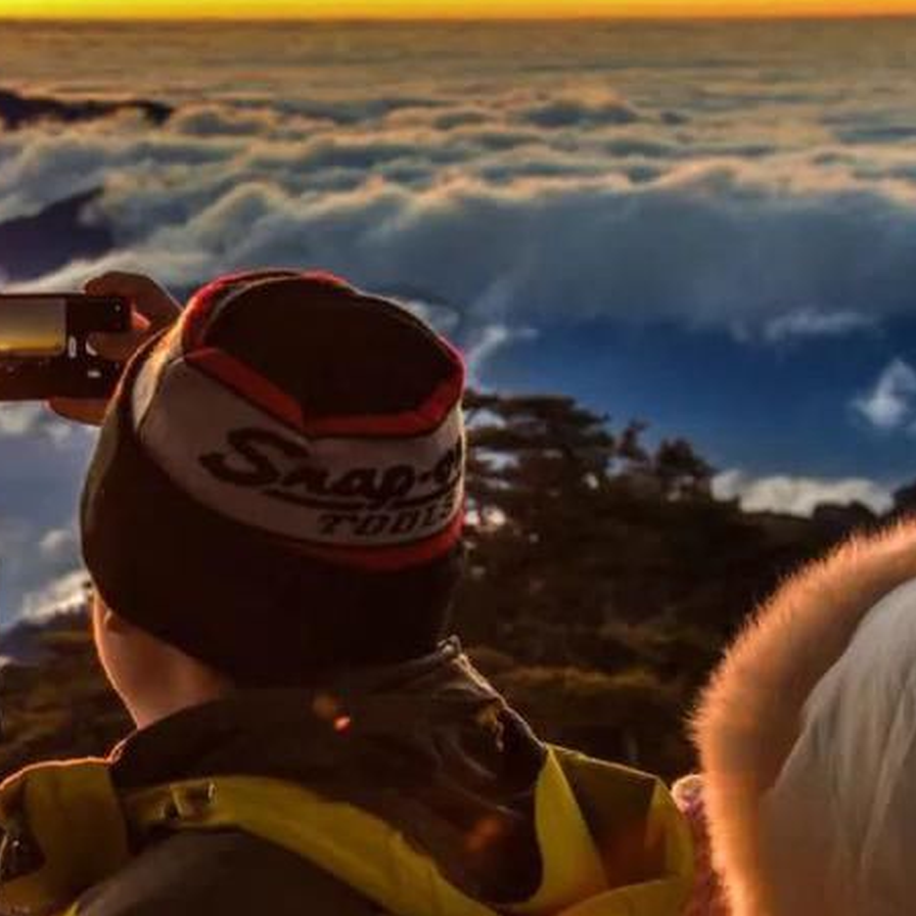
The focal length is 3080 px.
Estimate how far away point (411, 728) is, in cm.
158.8
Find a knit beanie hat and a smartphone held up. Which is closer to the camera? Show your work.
Knit beanie hat: pixel (285, 483), depth ≈ 157.9 cm
Smartphone held up: pixel (11, 346), depth ≈ 214.7 cm
Depths: 157.9 < 214.7
Answer: knit beanie hat
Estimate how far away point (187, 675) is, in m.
1.63
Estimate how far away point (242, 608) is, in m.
1.59
